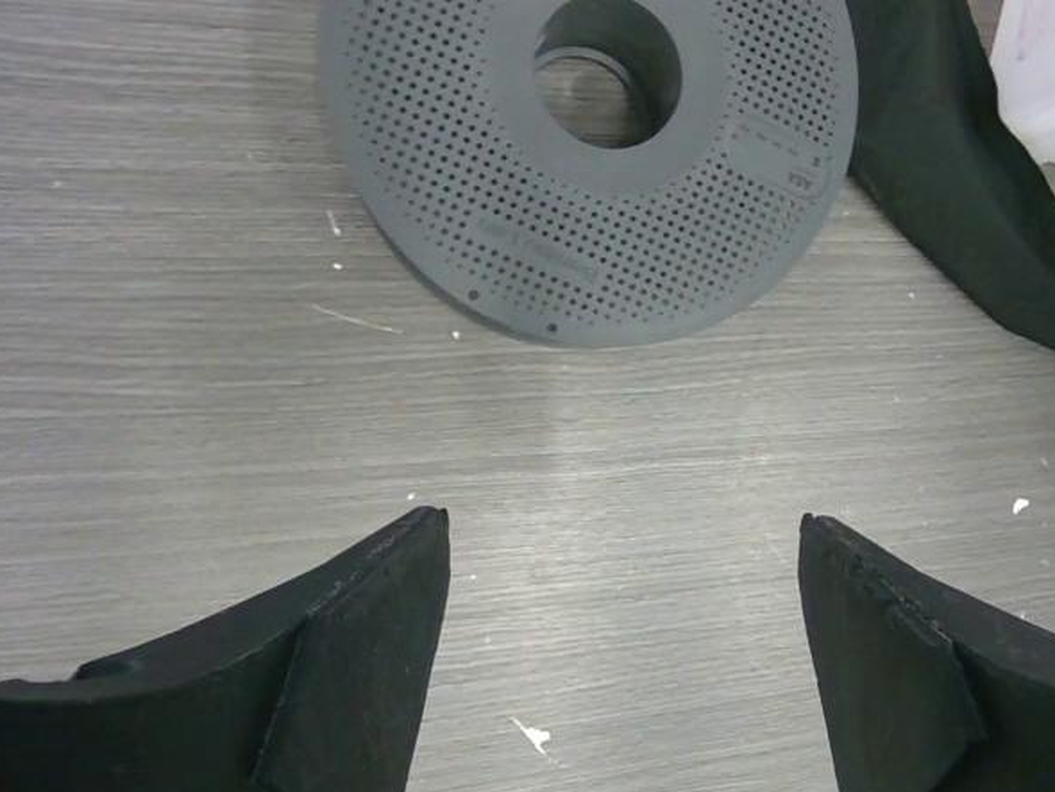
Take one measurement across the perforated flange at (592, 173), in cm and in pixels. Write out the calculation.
Real size ≈ 18.3 cm
Endpoints: (353, 173), (844, 173)
Size in the image = 844 - 353 = 491 px
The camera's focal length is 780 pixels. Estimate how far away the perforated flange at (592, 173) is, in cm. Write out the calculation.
Distance = focal length * real size / size in the image = 780 * 18.3 / 491 = 29.1 cm
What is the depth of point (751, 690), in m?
0.39
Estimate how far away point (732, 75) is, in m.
0.29
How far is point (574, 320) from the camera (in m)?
0.28
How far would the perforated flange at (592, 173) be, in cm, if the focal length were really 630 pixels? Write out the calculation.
Distance = focal length * real size / size in the image = 630 * 18.3 / 491 = 23.5 cm
